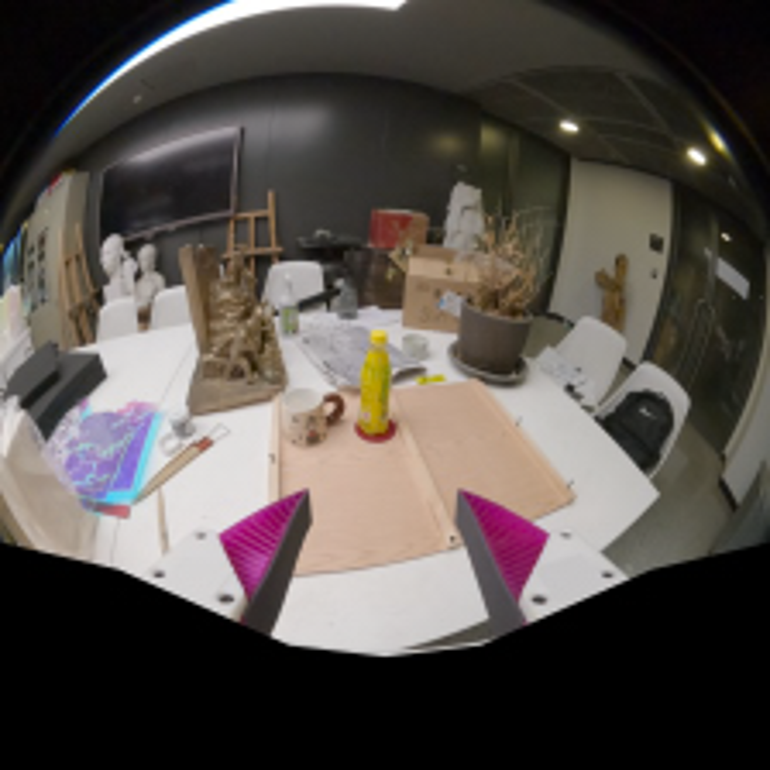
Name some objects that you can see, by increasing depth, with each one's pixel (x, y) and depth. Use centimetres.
- ceramic mug: [304, 417], 55.8 cm
- yellow bottle: [376, 372], 56.4 cm
- wooden board: [201, 266], 65.6 cm
- bronze statue: [238, 324], 75.9 cm
- cardboard box: [434, 273], 106.6 cm
- white chair: [170, 304], 136.3 cm
- white chair: [589, 345], 143.1 cm
- white bust sculpture: [149, 283], 177.1 cm
- white chair: [307, 276], 183.1 cm
- cardboard box: [386, 225], 208.9 cm

